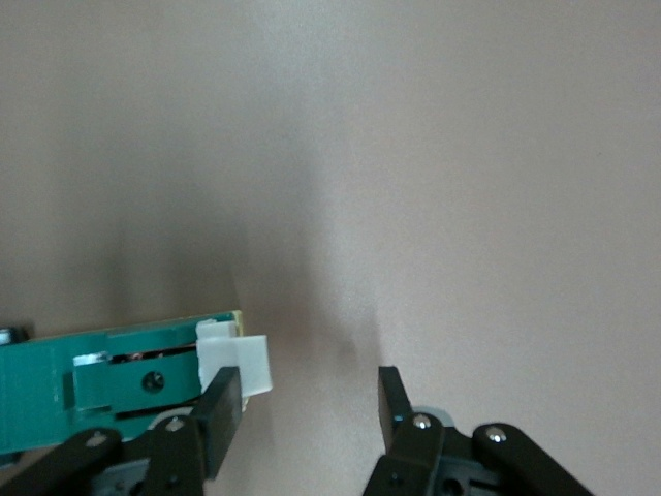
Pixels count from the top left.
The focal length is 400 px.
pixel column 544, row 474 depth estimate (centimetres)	9.1
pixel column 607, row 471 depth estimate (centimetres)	21.4
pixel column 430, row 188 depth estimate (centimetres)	22.3
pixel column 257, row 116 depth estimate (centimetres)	21.8
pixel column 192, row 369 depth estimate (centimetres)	15.8
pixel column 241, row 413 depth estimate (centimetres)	16.2
